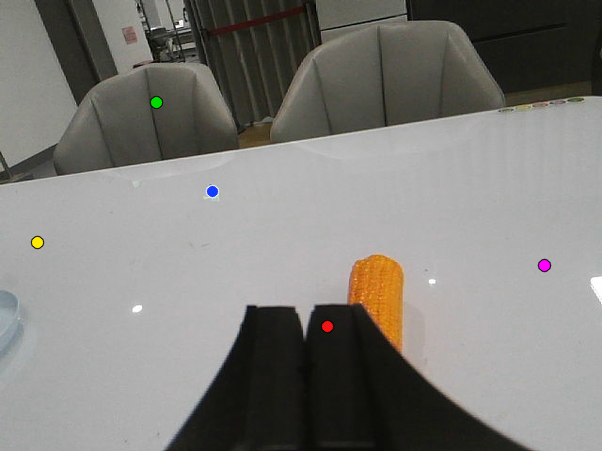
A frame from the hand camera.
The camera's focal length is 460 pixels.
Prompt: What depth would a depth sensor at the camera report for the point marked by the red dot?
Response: 4.2 inches

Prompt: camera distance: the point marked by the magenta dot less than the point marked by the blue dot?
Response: Yes

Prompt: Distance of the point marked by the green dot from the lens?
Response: 48.7 inches

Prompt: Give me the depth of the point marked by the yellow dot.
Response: 27.3 inches

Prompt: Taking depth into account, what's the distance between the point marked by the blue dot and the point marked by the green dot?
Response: 23.8 inches

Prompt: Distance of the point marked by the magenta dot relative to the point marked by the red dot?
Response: 15.0 inches

